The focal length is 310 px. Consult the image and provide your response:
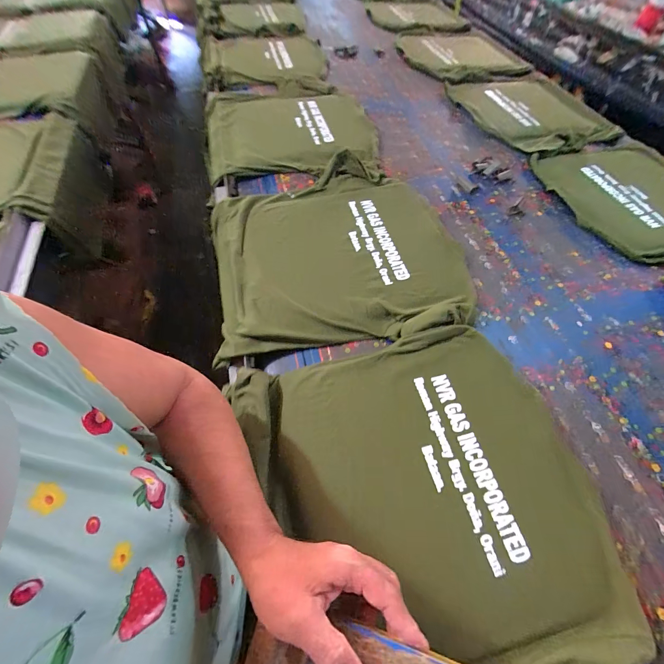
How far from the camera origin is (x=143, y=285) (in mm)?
1191

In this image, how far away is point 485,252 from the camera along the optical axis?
2.430 feet

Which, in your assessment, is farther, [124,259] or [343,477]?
[124,259]

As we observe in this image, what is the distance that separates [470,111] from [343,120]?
0.462 m

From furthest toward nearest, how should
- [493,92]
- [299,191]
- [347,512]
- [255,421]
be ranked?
[493,92], [299,191], [255,421], [347,512]

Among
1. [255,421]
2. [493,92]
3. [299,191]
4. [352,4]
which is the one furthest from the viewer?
[352,4]

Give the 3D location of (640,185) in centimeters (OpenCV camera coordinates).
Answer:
(80.8, -38.4, 82.5)

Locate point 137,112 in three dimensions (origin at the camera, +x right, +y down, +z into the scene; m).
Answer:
(-0.856, -0.964, 1.382)

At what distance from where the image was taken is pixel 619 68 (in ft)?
4.845

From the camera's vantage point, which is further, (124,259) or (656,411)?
(124,259)

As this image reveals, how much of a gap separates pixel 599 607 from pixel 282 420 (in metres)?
0.475

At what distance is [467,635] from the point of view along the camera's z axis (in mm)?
372

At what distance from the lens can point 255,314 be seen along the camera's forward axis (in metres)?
0.604

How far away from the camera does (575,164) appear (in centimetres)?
90.9

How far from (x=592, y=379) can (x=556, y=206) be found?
1.673 ft

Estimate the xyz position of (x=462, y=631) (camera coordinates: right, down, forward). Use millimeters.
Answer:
(156, 356, 375)

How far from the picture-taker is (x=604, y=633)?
0.377 metres

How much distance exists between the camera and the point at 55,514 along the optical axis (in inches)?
7.82

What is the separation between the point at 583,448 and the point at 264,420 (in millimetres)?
519

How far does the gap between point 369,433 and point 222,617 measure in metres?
0.283

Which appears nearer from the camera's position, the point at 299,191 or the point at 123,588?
the point at 123,588

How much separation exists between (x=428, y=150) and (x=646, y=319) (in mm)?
691

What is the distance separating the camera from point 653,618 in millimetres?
402
